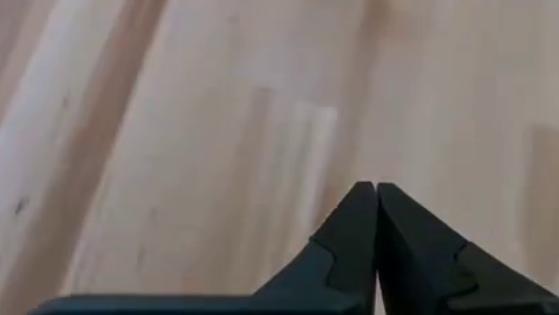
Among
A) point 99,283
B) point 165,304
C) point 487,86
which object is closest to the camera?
point 165,304

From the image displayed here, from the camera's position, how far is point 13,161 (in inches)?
7.54

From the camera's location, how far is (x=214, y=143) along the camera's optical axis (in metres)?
0.20

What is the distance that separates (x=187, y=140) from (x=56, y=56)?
0.07m

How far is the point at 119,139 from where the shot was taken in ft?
0.64

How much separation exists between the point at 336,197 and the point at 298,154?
0.081 ft

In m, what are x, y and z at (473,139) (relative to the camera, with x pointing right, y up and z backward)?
(0.091, 0.008, -0.201)

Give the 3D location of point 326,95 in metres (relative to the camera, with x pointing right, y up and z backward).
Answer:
(0.022, 0.028, -0.202)

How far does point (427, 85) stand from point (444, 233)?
143mm

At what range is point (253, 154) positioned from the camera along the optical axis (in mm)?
196

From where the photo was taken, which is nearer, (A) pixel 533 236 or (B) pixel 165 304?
(B) pixel 165 304

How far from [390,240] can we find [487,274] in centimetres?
2.3

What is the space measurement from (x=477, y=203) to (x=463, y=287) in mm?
153

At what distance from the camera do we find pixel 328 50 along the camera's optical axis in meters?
0.20

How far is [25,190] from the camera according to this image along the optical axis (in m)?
0.19

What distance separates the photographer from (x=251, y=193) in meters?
0.19

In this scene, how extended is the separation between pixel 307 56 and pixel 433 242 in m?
0.14

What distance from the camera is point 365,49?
20.6cm

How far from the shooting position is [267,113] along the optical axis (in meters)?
0.20

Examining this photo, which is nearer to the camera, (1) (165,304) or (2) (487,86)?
(1) (165,304)

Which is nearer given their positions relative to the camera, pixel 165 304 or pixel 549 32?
pixel 165 304

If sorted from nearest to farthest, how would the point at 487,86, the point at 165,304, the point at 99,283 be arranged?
the point at 165,304 < the point at 99,283 < the point at 487,86

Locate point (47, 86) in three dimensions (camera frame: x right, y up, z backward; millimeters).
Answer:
(-94, 30, -197)
